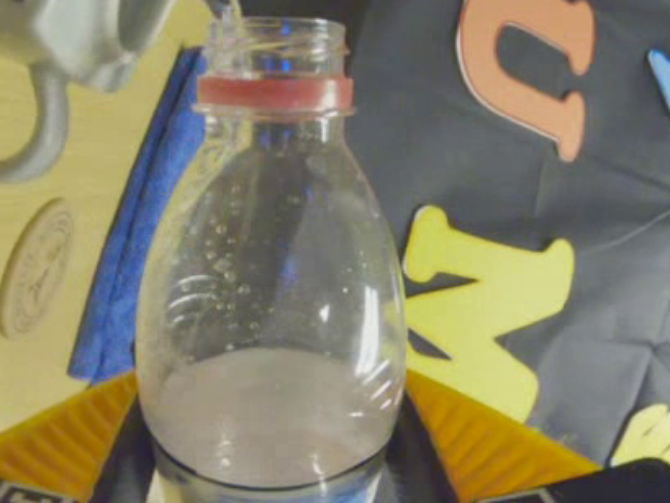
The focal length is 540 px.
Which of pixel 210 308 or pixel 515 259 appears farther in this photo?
pixel 515 259

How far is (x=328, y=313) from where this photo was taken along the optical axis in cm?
9.9

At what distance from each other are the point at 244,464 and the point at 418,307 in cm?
67.2

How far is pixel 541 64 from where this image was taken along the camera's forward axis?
84.7 centimetres

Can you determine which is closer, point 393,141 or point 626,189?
point 393,141

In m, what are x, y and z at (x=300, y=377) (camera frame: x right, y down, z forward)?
(-0.006, 0.028, 0.100)

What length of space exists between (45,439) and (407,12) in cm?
83.7

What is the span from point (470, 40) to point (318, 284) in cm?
83.7

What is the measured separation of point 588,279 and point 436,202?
0.338 m

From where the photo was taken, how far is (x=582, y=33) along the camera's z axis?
2.860ft

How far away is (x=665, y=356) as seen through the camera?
0.925 m

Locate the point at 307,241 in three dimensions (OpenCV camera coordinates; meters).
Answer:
(-0.005, -0.002, 0.098)

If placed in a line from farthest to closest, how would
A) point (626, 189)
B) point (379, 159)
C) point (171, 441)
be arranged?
point (626, 189), point (379, 159), point (171, 441)

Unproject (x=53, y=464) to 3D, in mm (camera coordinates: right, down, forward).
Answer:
(-54, 53, 89)

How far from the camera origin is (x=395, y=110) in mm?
763

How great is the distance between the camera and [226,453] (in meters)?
0.102

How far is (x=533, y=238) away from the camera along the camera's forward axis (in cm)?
82.7

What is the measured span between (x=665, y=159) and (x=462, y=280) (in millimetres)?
588

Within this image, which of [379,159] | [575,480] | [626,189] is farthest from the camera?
[626,189]

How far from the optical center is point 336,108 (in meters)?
0.098

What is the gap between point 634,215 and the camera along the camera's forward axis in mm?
908

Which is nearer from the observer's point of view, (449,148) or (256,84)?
(256,84)

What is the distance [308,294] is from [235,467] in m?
0.046
